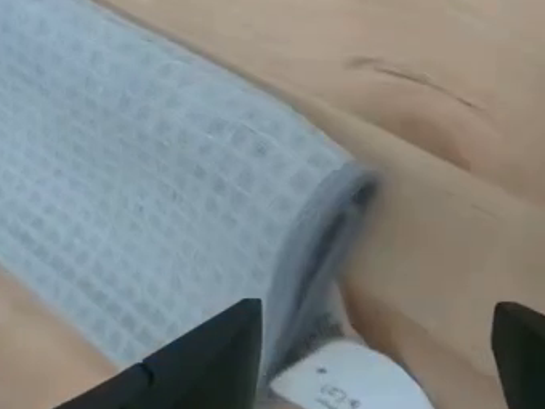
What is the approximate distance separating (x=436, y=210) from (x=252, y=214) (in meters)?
0.053

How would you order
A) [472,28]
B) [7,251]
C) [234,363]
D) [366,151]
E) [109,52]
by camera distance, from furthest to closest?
[7,251] > [109,52] > [366,151] > [472,28] > [234,363]

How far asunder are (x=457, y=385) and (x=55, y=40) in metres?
0.169

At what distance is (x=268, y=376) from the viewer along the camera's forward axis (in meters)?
0.161

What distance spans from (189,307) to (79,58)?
0.090 m

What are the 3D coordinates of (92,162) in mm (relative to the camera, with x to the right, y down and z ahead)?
(-61, -14, 190)

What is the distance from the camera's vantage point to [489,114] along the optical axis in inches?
4.72

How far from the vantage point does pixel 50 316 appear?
228 mm

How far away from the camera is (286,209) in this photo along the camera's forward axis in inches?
5.67

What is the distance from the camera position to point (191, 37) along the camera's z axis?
0.162 m

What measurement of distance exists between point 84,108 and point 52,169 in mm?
32

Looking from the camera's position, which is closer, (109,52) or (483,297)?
(483,297)

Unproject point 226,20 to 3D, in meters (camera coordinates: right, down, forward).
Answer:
(-0.012, -0.053, 0.154)

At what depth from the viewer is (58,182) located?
0.202 meters

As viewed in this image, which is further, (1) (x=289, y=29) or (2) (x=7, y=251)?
(2) (x=7, y=251)

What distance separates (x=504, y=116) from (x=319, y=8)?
0.056 meters

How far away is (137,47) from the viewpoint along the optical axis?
17.0 centimetres

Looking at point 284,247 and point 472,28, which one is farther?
point 284,247

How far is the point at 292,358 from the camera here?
161 millimetres

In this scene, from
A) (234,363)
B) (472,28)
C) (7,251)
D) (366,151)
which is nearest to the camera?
(234,363)

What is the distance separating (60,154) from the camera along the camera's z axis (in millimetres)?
198

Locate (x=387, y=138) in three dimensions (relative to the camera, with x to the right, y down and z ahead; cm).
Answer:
(3.1, -1.7, 13.5)
